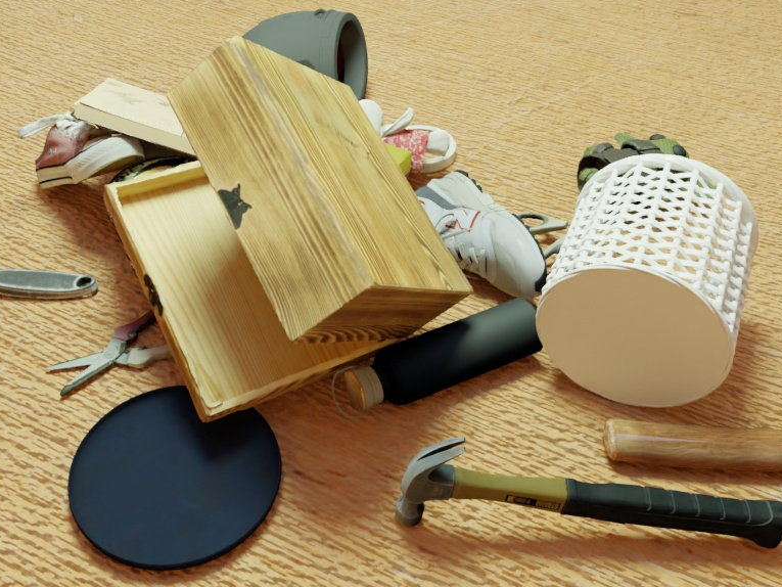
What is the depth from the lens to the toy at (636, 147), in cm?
119.2
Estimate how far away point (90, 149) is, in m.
1.12
